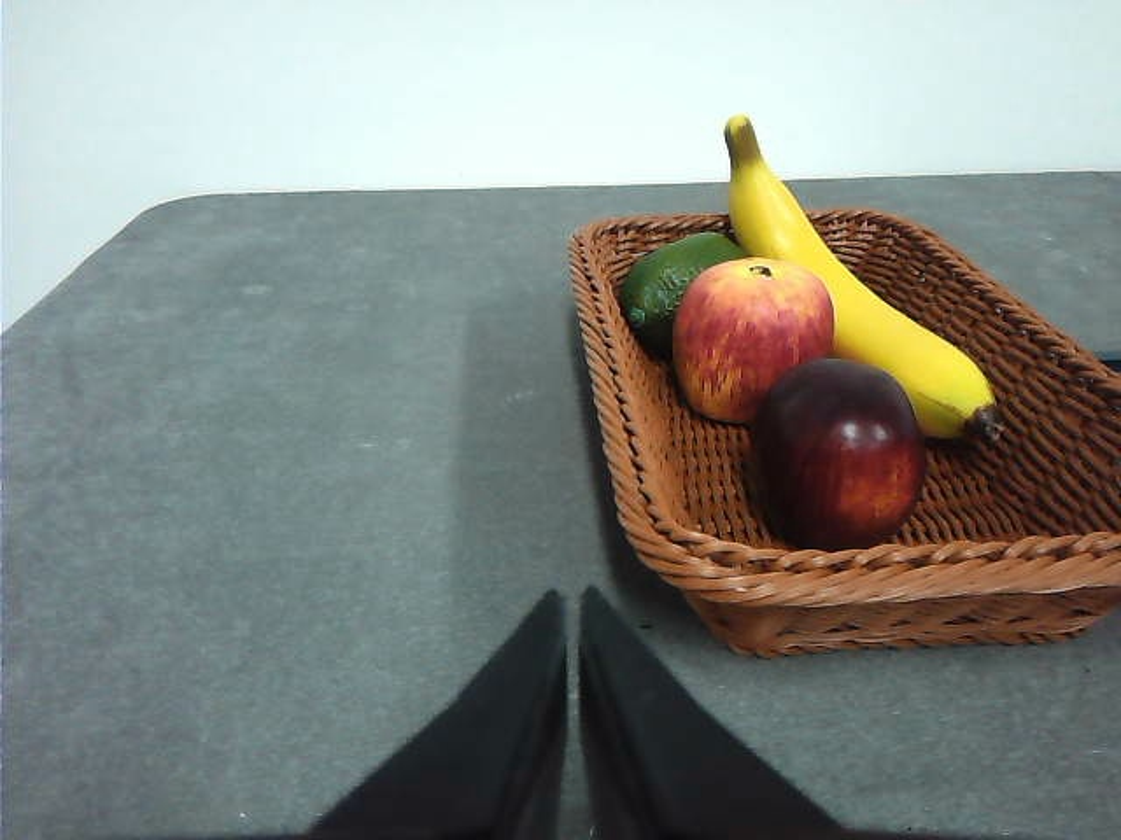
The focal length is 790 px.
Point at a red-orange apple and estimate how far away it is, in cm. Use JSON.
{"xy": [754, 319], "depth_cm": 32.6}
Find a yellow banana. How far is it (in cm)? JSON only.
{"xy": [948, 389], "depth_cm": 32.2}
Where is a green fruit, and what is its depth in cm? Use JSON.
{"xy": [659, 275], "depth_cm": 39.0}
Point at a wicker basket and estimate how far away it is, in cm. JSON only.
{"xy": [1006, 555], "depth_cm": 21.7}
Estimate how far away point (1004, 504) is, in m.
0.317
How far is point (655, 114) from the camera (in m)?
0.683
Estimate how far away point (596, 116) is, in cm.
68.0
